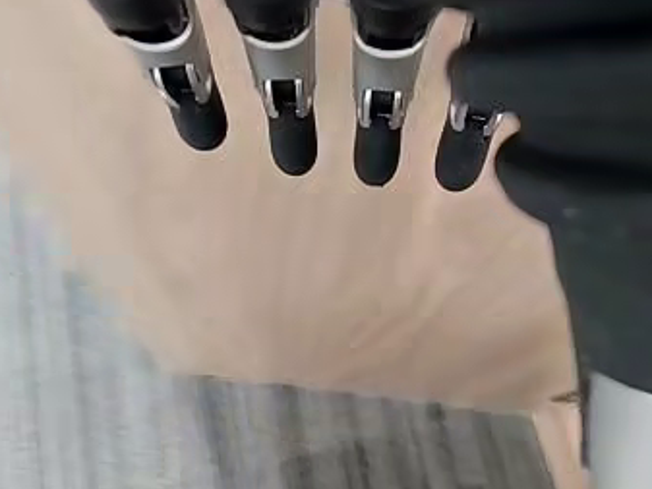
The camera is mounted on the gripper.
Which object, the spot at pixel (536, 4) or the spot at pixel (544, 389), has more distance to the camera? spot at pixel (544, 389)
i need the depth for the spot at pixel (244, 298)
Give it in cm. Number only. 39.8
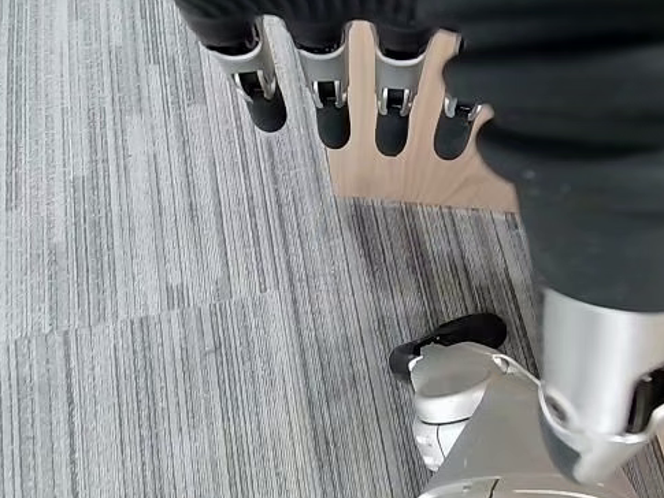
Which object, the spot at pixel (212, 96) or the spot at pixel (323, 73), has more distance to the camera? spot at pixel (212, 96)
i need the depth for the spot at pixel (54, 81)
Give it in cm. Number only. 81.8
